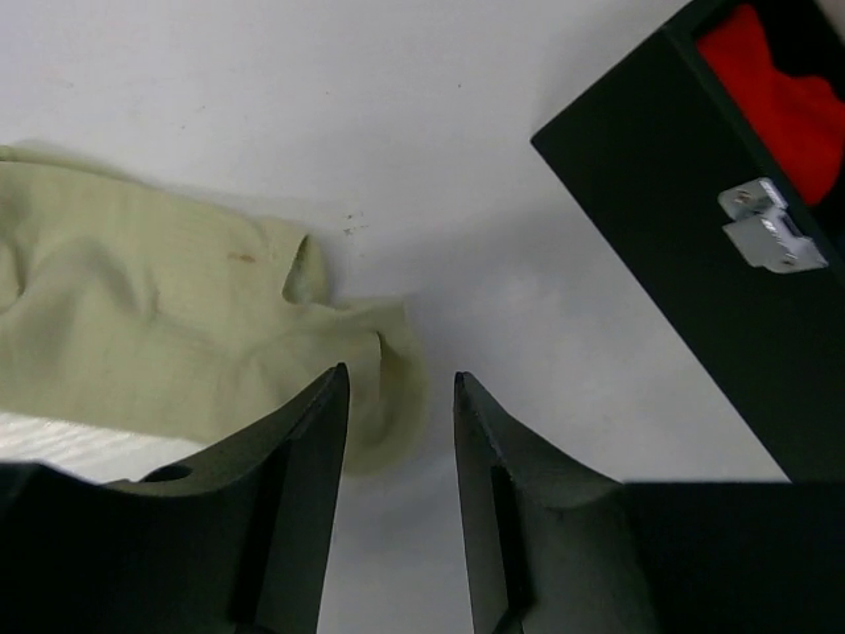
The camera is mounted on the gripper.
(1) Estimate the distance from the fingertips to the cream ankle sock at pixel (173, 304). Reply in plain English.
Solution: About 75 mm from the cream ankle sock at pixel (173, 304).
